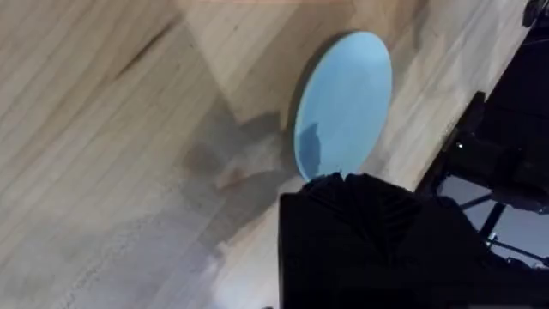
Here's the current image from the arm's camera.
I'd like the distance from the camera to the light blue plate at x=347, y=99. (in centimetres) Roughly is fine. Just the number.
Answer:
23
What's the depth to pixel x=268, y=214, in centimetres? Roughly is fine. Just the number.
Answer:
22
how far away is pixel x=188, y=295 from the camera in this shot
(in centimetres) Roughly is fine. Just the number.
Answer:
19
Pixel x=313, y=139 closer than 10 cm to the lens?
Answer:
No
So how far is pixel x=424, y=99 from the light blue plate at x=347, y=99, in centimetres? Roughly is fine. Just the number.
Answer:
16
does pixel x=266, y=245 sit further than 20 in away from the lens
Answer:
No
